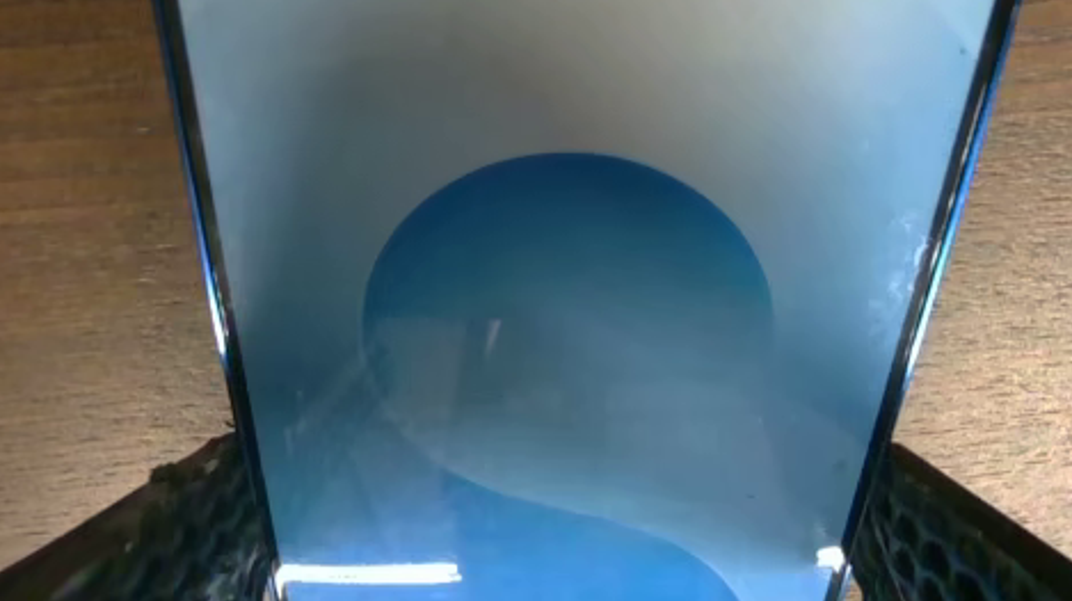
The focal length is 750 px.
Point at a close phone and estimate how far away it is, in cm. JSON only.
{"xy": [584, 60], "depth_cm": 7.0}
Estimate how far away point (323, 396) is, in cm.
8.5
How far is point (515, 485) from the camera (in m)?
0.09
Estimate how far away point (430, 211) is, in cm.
7.7
